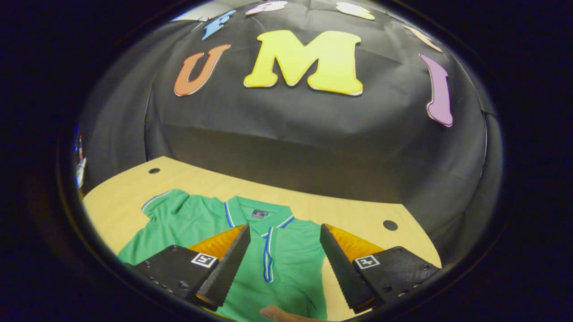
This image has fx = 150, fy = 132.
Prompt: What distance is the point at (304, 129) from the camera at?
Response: That's 14.9in.

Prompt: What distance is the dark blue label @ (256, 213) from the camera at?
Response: That's 12.9in.

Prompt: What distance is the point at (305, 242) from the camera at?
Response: That's 10.1in.

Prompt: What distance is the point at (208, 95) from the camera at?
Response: That's 16.3in.

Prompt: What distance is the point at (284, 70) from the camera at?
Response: That's 13.5in.

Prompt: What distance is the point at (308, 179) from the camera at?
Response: That's 17.5in.

